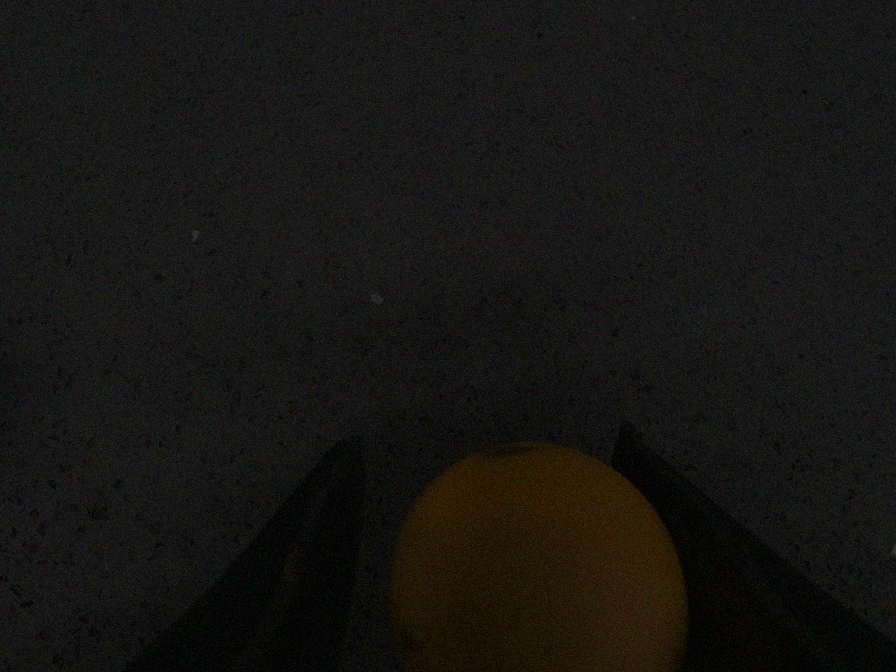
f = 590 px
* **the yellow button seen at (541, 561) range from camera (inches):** 2.8
